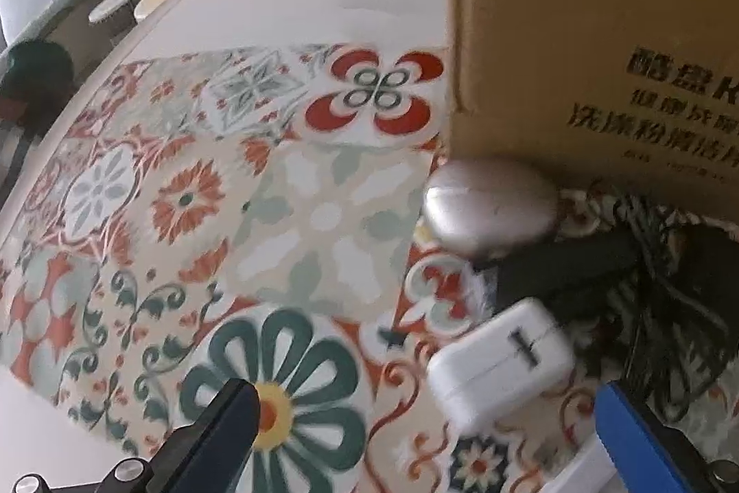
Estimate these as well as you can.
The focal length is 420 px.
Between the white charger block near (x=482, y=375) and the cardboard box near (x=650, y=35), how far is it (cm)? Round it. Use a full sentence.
From the cardboard box near (x=650, y=35) to the white charger block near (x=482, y=375) it is 13 cm.
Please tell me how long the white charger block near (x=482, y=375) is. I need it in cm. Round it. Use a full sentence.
Tip to tip, the white charger block near (x=482, y=375) measures about 5 cm.
